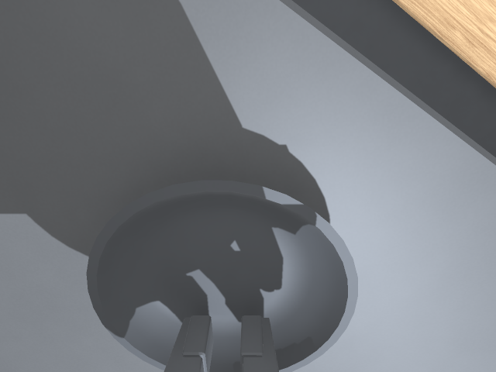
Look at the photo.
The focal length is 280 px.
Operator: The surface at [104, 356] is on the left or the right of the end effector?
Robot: left
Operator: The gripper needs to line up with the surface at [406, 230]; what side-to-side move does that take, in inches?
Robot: 2.4 to the right
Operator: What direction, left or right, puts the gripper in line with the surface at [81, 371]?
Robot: left
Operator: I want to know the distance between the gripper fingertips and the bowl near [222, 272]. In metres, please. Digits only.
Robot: 0.022
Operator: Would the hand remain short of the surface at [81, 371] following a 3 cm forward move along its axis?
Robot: no
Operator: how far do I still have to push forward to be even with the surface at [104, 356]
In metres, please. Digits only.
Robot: 0.011
